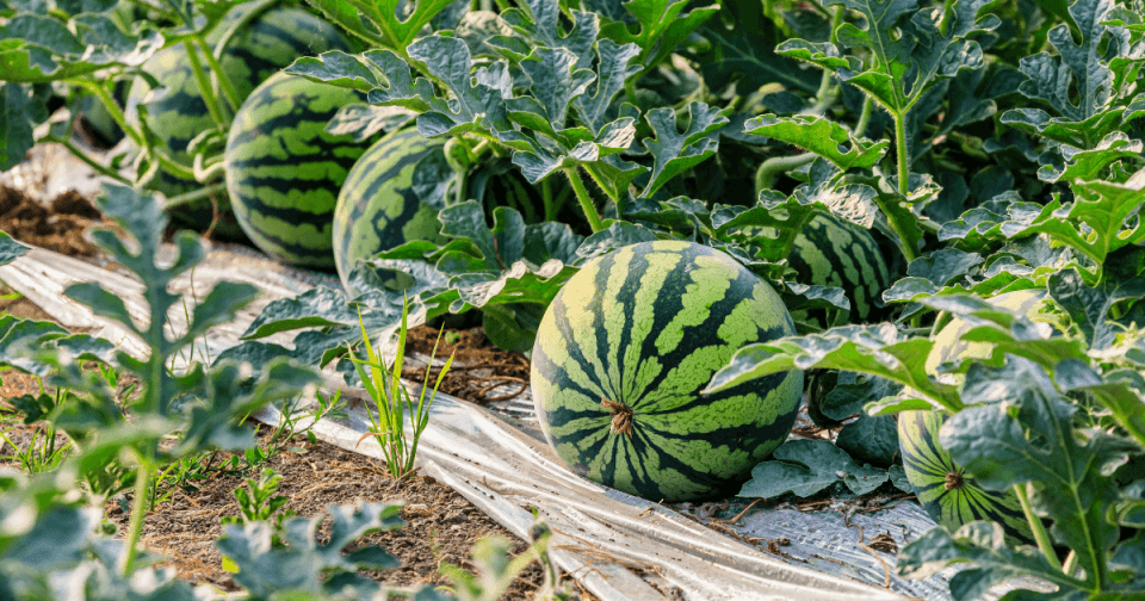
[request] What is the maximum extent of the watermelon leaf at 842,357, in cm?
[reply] 16.8
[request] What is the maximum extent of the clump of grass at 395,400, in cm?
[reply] 17.4
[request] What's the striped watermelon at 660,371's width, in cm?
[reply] 24.7
